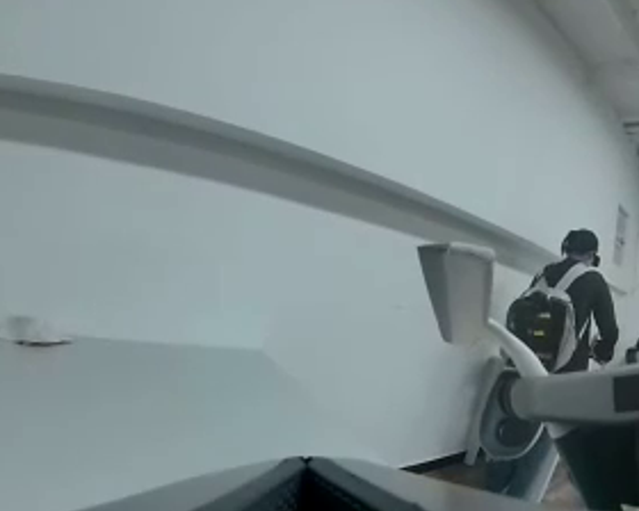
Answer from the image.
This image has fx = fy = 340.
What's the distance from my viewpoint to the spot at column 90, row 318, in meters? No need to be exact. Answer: 0.97 meters
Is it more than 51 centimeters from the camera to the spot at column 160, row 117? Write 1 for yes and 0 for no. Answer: 1
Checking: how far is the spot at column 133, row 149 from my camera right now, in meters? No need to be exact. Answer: 1.01 meters
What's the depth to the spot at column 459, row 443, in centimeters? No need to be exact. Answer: 192 centimeters
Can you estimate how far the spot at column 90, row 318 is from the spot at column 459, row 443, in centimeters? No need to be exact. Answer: 214 centimeters
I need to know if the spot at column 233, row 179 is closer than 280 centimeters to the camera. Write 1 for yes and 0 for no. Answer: 1
